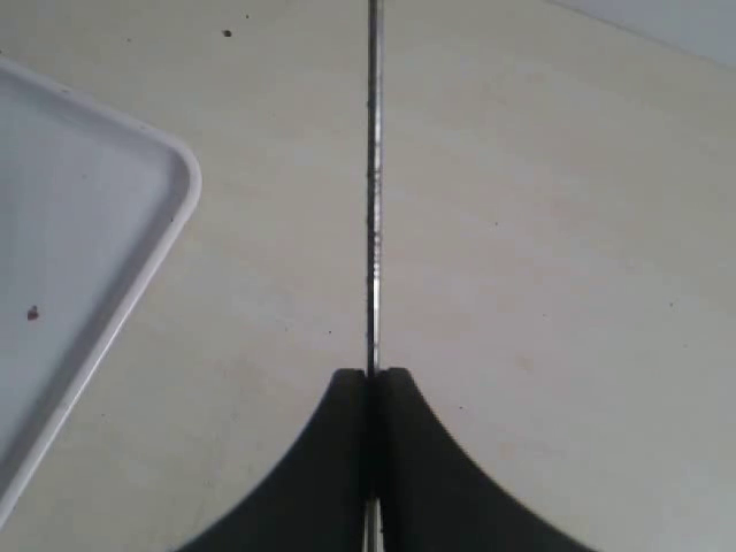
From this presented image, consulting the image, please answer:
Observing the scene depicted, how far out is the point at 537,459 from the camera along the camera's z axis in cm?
28.5

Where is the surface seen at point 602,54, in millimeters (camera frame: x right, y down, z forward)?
(149, -125, 361)

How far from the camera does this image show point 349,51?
0.348 m

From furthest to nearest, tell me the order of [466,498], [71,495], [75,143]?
[75,143] > [71,495] > [466,498]

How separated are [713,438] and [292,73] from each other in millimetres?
305

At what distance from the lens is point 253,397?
28.4cm

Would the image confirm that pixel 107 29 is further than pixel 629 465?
Yes

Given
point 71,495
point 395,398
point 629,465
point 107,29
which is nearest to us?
point 395,398

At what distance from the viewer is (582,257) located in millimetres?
319

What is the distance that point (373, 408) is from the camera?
10.4 cm

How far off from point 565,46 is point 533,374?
0.680 feet

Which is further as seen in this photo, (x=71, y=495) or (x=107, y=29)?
(x=107, y=29)

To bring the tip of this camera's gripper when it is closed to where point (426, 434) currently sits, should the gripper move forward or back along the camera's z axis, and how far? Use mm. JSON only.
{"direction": "back", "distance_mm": 31}

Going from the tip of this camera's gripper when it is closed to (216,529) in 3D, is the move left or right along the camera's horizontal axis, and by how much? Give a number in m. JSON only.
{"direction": "left", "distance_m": 0.019}

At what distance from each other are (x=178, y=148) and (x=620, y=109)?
26.3 cm

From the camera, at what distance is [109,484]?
26.8 centimetres

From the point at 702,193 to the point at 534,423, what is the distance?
17.2 cm

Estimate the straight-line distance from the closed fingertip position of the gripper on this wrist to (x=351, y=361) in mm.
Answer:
175

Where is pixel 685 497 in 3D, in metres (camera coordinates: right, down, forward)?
(0.159, 0.122, 0.285)

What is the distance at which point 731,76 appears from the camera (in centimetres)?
36.4

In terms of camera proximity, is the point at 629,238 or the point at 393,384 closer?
the point at 393,384

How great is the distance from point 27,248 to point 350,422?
26.8 cm

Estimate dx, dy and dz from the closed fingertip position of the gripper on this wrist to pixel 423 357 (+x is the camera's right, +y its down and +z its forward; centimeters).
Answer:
(2.8, 2.1, 17.6)

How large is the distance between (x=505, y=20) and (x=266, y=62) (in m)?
0.154

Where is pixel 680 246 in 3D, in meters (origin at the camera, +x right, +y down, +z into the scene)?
(0.179, -0.003, 0.326)

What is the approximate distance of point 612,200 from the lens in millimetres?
331

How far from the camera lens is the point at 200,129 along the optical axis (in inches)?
12.78
